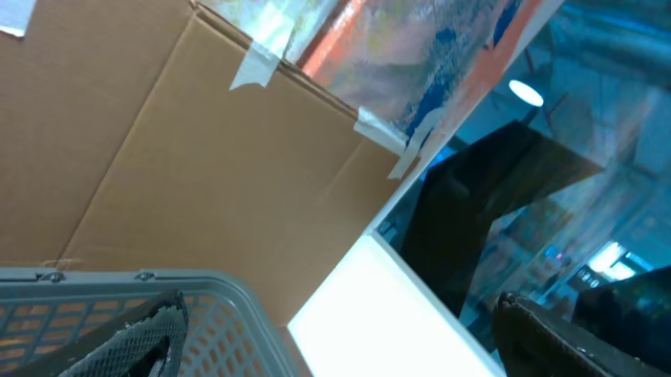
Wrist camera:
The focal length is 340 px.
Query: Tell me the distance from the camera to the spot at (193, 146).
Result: Approx. 49.3 cm
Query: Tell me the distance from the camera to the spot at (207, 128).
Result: Approx. 48.7 cm
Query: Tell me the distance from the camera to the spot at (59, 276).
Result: Approx. 37.2 cm
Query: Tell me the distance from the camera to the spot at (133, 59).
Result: Approx. 39.0 cm
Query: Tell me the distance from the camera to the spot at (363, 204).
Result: Approx. 81.9 cm
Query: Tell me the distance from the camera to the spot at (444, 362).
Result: Approx. 72.3 cm
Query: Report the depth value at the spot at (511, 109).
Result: Approx. 76.2 cm
